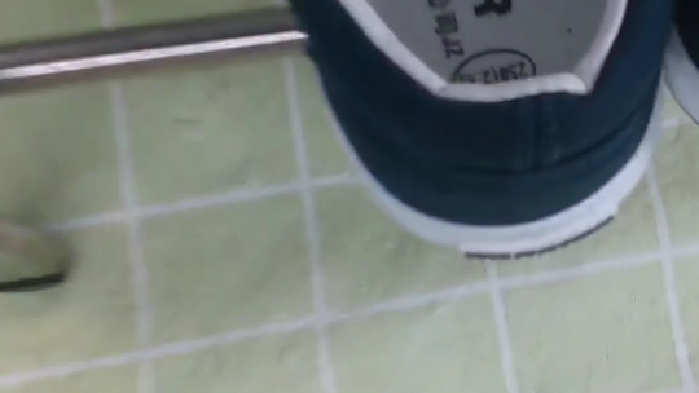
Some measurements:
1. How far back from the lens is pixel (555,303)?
The distance between the lens and pixel (555,303) is 0.317 metres.
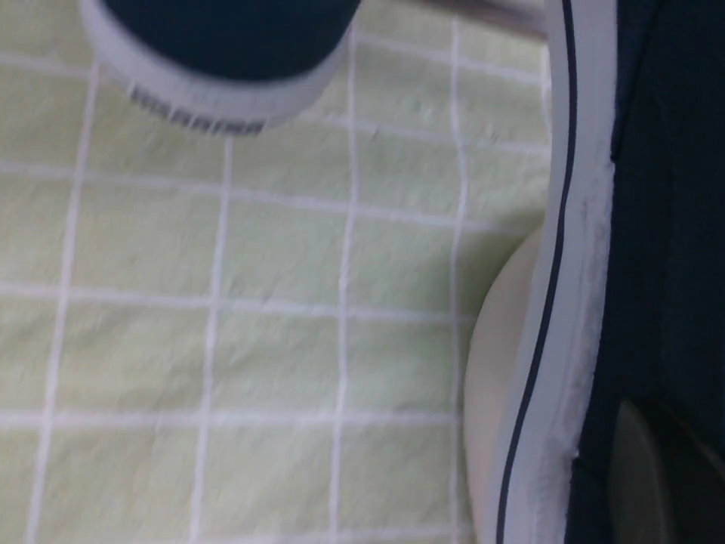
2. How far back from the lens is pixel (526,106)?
The distance between the lens and pixel (526,106) is 0.317 metres.
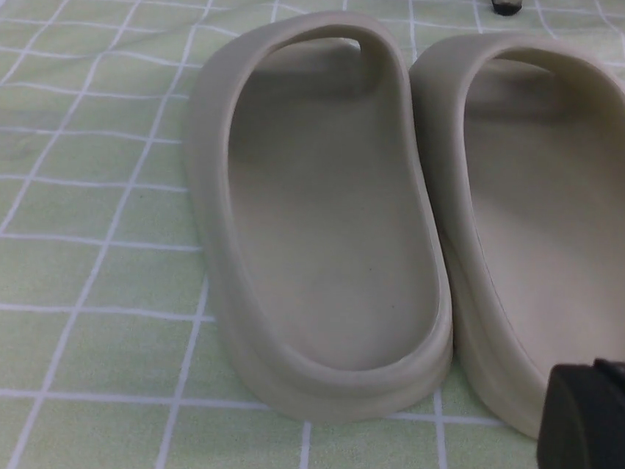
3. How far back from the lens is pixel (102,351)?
The distance between the lens and pixel (102,351) is 0.259 metres.
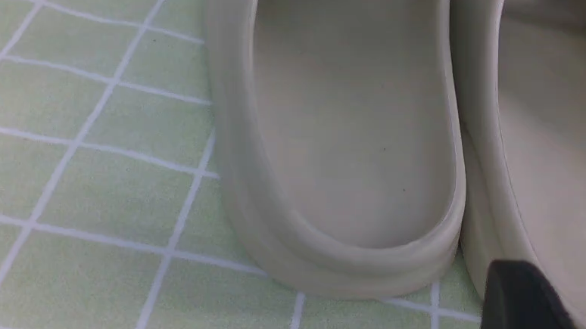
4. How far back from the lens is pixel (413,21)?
The distance between the lens and pixel (413,21) is 0.300 metres.
